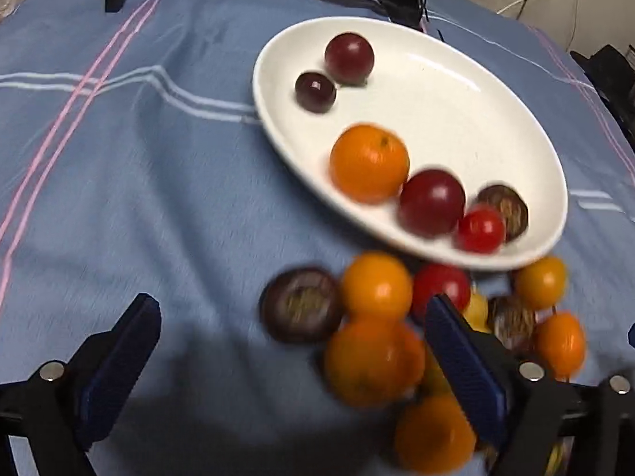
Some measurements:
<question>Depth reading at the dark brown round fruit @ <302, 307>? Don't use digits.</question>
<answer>fourteen centimetres</answer>
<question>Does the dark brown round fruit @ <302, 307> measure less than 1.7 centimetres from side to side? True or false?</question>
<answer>false</answer>
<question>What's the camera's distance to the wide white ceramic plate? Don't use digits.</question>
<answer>twenty-eight centimetres</answer>
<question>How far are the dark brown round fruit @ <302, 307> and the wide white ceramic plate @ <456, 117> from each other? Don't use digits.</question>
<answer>twenty-three centimetres</answer>
